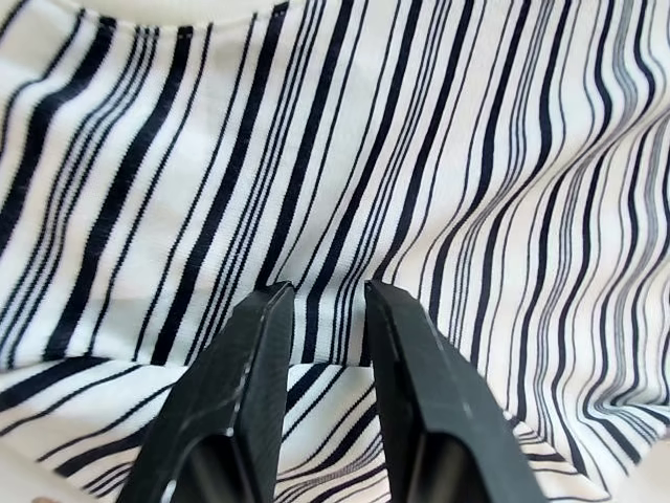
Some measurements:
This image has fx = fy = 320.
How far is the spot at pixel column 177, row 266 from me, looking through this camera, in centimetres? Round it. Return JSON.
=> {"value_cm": 9}
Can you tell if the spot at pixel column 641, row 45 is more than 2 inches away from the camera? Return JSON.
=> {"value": true}
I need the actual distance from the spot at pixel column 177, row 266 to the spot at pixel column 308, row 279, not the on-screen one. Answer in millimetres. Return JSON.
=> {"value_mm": 39}
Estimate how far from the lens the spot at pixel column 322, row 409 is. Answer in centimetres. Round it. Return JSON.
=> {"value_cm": 11}
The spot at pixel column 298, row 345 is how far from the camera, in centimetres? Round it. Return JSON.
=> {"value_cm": 11}
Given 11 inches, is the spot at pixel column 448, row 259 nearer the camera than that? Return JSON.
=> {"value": true}
